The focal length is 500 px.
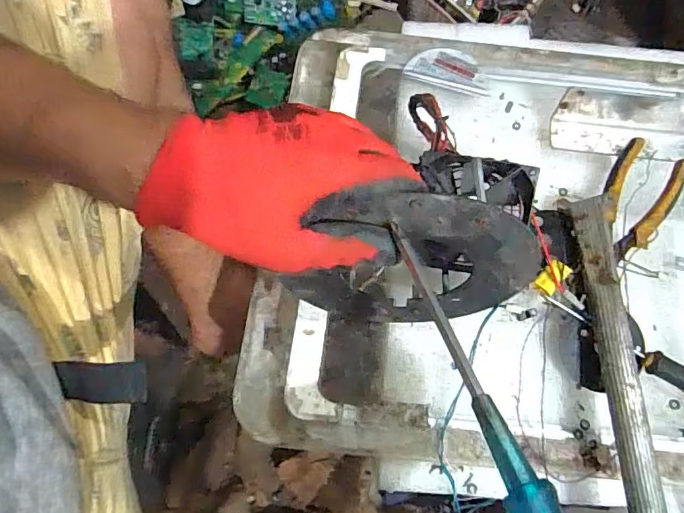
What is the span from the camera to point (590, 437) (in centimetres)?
37.2

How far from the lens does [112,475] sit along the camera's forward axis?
1.145 feet

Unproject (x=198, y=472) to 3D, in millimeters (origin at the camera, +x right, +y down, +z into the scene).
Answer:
(-180, 276, 665)

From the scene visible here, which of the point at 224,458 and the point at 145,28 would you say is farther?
the point at 224,458

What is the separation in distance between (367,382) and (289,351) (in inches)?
2.71

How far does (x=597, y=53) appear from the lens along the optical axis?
1.604ft

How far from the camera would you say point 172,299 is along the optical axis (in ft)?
2.50

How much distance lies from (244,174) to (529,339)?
27.1 centimetres

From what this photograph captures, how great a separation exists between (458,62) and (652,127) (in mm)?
198

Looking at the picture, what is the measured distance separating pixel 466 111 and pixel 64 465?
410 mm

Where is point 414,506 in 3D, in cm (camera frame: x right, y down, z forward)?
(9.4, 31.9, 63.2)

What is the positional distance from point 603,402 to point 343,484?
348 millimetres

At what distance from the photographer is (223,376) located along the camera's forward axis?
72.0 cm

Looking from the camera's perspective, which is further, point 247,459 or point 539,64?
point 247,459

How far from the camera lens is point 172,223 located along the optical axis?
0.880 feet

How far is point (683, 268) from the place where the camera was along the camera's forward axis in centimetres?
41.2

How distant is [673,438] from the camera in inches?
14.62

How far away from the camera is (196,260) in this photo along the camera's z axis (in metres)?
0.58

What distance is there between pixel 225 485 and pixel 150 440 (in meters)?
0.12

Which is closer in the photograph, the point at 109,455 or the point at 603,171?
the point at 109,455

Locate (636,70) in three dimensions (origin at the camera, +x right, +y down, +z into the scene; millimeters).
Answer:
(304, -192, 477)

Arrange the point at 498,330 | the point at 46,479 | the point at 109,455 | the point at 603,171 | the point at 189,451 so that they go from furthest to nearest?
the point at 189,451 > the point at 603,171 > the point at 498,330 > the point at 109,455 > the point at 46,479

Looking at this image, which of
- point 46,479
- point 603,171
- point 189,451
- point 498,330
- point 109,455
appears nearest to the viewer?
point 46,479
